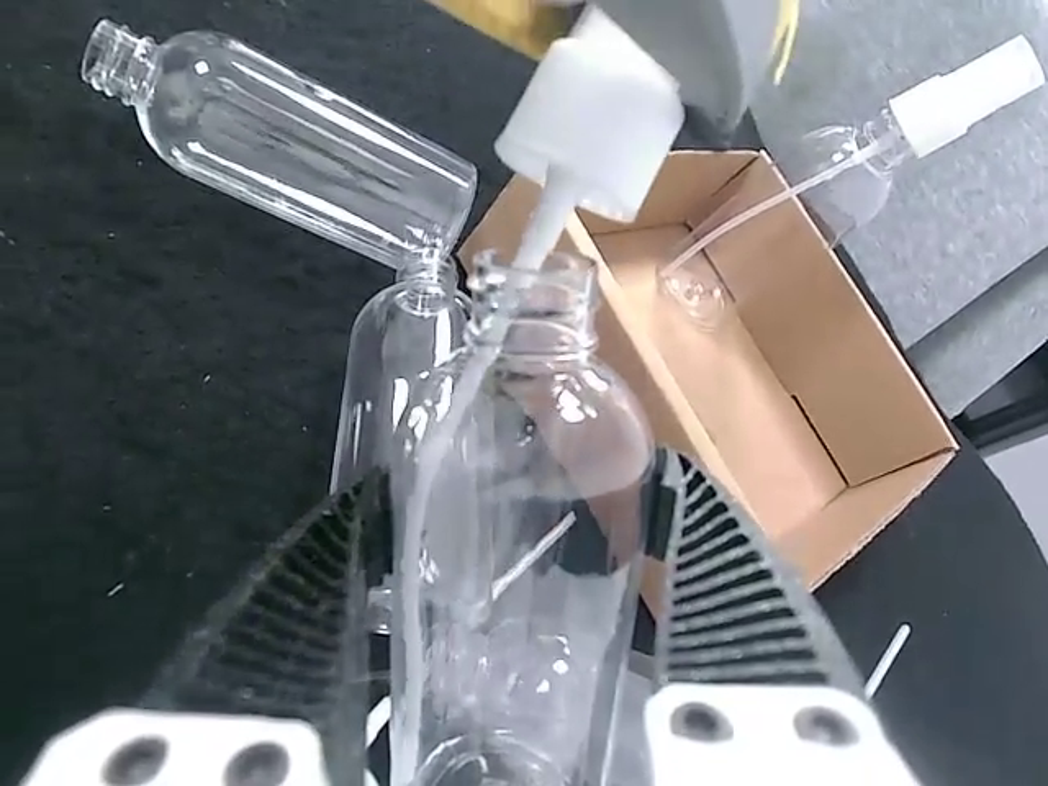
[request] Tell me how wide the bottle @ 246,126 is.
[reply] 39 mm
